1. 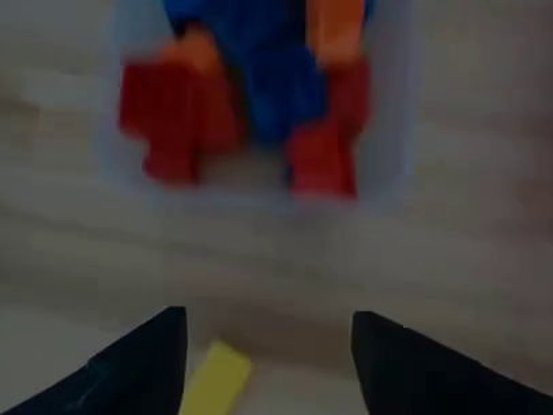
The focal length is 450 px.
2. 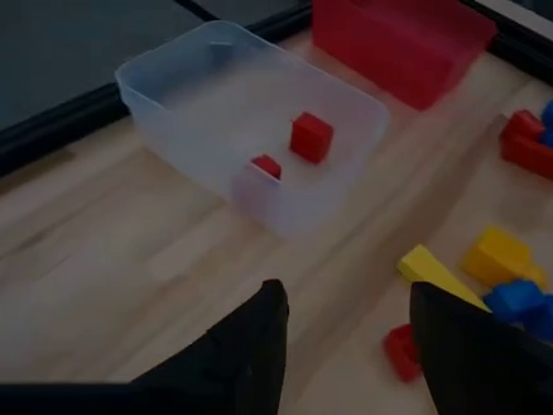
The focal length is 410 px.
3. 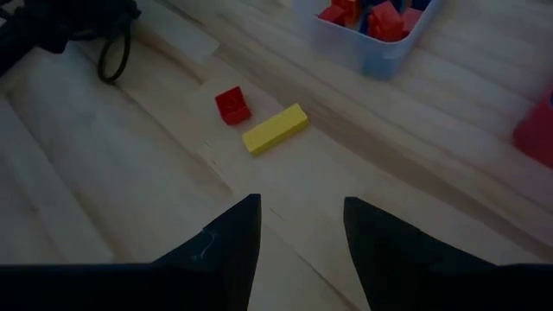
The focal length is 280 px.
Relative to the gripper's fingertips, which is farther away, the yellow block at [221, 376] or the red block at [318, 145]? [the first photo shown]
the yellow block
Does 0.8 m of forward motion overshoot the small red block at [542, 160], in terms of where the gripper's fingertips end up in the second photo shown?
yes
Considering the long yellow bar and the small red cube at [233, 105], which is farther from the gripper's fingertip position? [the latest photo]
the small red cube
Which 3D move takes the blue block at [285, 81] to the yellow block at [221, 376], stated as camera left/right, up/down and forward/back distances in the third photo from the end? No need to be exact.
0.03 m left / 0.14 m down / 0.03 m forward
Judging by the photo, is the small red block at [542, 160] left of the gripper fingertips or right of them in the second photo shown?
right
